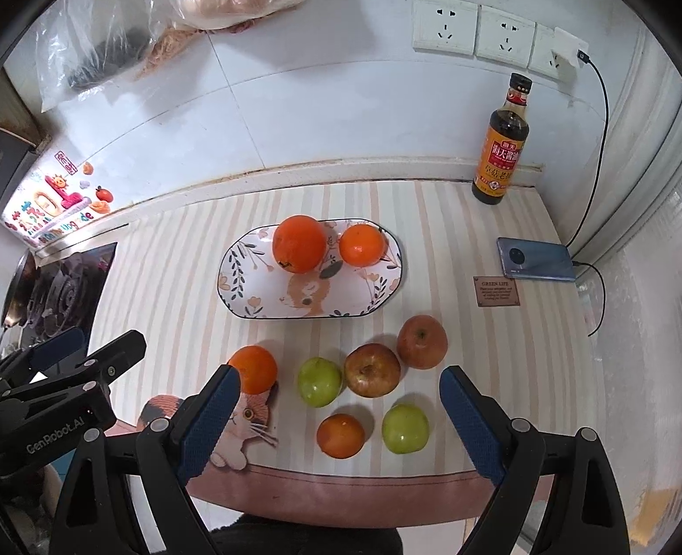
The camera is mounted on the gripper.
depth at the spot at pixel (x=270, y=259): 42 cm
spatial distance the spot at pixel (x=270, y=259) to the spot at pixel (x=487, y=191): 38 cm
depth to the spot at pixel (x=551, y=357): 30 cm
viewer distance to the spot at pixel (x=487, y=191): 41 cm
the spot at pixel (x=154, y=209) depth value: 52 cm
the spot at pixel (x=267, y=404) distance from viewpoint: 33 cm
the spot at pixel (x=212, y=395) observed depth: 8 cm
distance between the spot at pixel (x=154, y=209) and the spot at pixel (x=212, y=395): 63 cm
